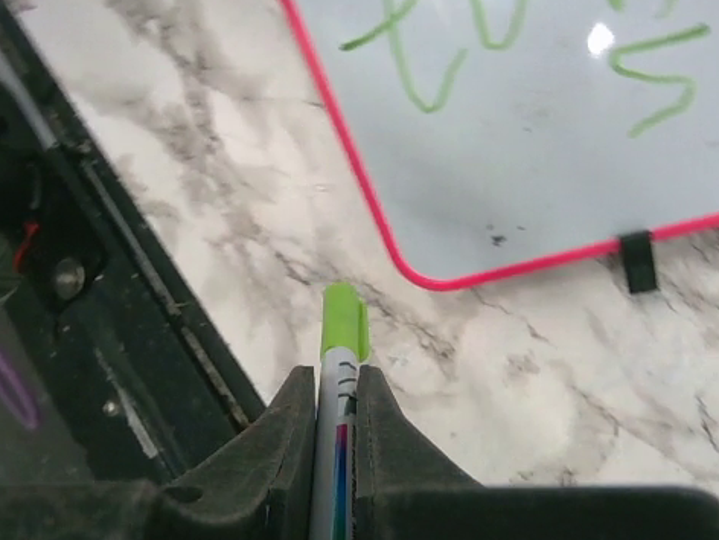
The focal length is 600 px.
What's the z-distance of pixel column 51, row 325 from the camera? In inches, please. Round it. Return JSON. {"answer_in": 18}
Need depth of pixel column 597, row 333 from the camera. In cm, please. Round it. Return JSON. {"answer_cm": 29}
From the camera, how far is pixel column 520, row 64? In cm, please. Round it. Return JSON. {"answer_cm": 24}
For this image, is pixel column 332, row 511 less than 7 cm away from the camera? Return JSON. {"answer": false}
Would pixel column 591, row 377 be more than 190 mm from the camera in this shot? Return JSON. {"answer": true}
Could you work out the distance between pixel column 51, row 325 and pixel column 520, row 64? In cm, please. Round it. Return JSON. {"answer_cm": 39}
